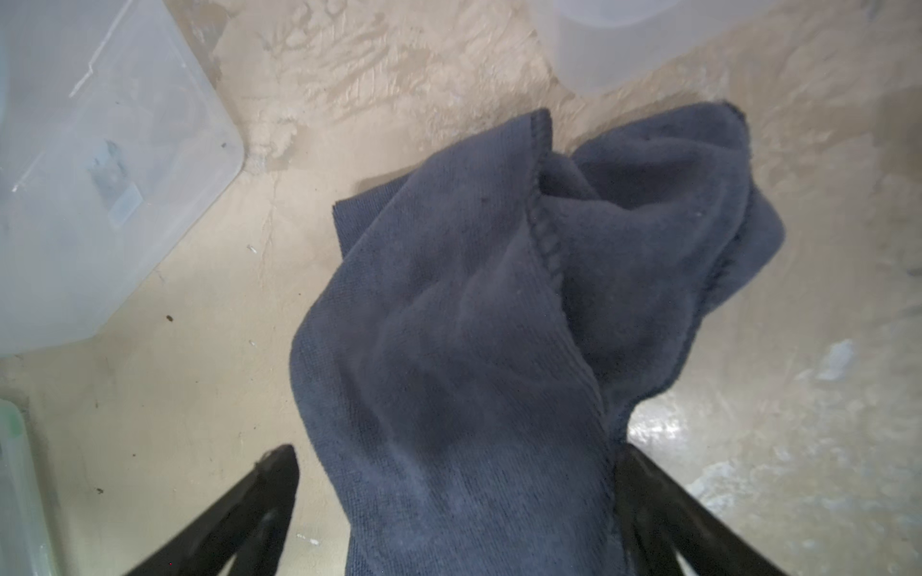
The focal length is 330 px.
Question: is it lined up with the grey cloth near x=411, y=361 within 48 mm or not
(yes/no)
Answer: yes

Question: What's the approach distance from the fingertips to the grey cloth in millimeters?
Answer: The remaining forward travel before the fingers are even with the grey cloth is 32 mm.

